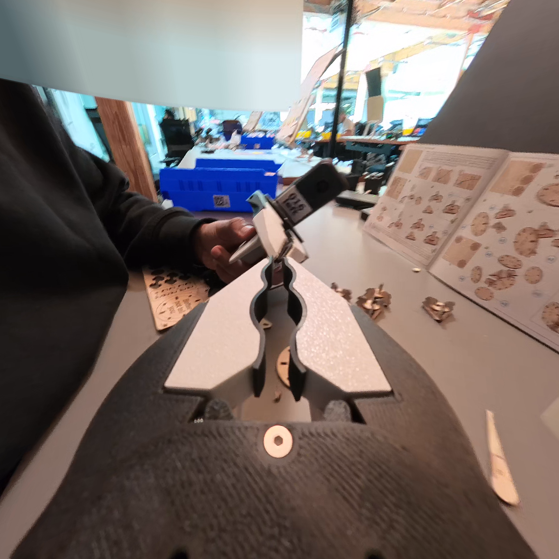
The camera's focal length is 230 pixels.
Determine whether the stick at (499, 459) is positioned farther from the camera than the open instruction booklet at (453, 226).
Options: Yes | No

No

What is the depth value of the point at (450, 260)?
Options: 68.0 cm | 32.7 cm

32.7 cm

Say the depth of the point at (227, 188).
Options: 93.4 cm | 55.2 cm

55.2 cm

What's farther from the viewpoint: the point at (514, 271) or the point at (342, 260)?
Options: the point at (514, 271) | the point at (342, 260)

the point at (342, 260)

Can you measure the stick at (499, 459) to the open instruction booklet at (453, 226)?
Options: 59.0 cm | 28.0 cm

28.0 cm

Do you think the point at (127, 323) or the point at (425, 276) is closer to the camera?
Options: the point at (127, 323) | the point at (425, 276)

the point at (127, 323)

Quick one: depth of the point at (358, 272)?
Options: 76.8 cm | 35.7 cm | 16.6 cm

35.7 cm

